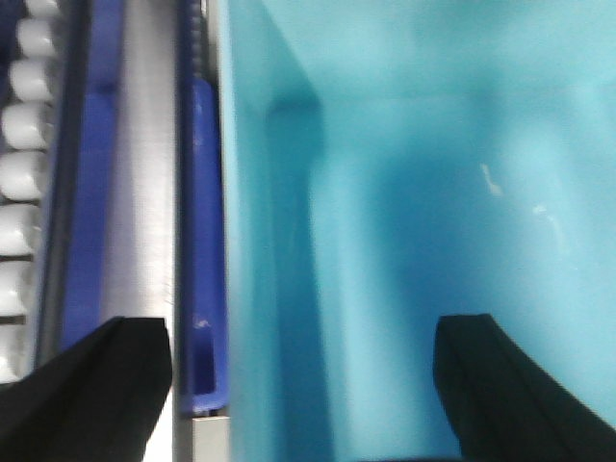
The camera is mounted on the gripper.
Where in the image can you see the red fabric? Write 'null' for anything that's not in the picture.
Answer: null
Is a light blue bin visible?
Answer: Yes.
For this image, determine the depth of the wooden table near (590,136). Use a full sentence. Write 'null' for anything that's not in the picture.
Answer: null
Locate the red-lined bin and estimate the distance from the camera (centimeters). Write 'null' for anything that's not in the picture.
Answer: null
